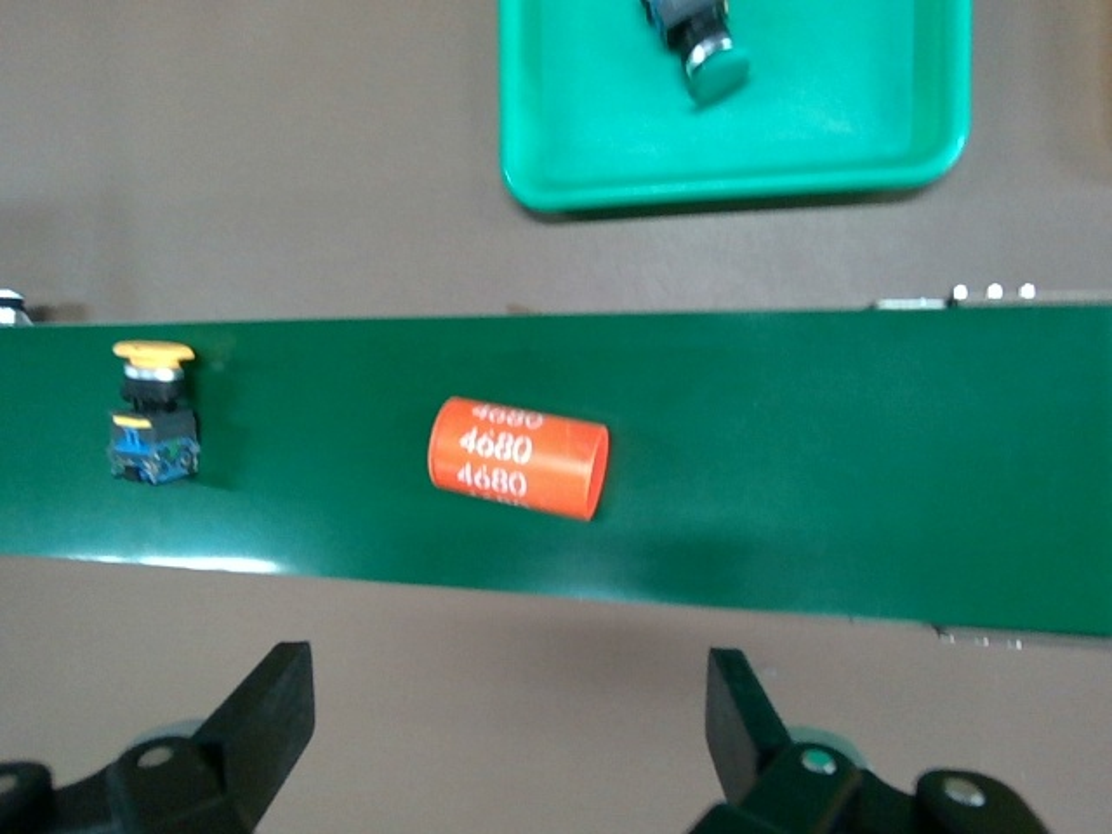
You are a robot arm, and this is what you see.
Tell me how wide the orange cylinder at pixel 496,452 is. Probably around 5 centimeters.
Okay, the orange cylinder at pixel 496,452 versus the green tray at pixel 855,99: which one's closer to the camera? The orange cylinder is closest.
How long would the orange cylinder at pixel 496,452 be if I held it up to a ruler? Probably 9 centimeters.
